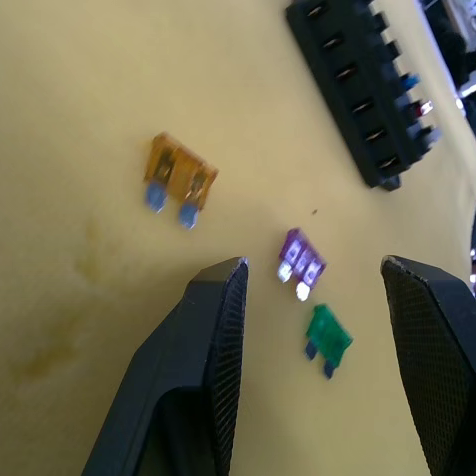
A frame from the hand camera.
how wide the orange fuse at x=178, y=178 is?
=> Roughly 18 mm.
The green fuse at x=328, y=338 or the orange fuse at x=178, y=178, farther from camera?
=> The green fuse.
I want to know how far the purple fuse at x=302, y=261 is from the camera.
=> Roughly 134 mm.
